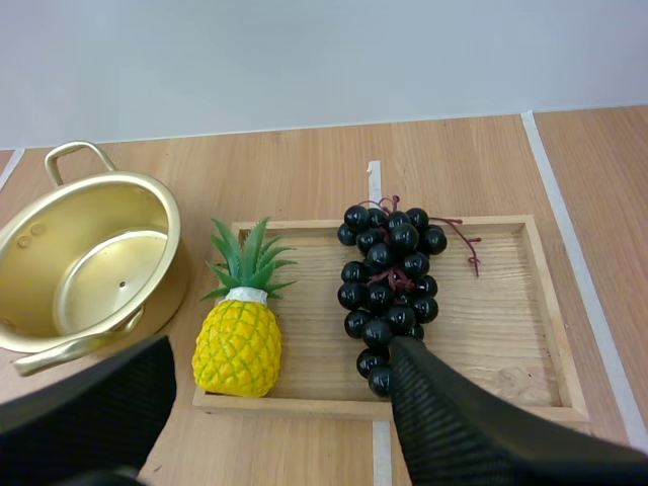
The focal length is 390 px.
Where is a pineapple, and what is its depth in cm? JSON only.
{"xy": [237, 356], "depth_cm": 25.0}
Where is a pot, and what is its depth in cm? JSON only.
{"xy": [95, 268], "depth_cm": 37.7}
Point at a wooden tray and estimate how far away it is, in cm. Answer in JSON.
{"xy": [498, 331], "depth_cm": 29.3}
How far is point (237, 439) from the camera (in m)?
0.28
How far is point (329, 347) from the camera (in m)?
0.30
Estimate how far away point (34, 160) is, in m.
0.49
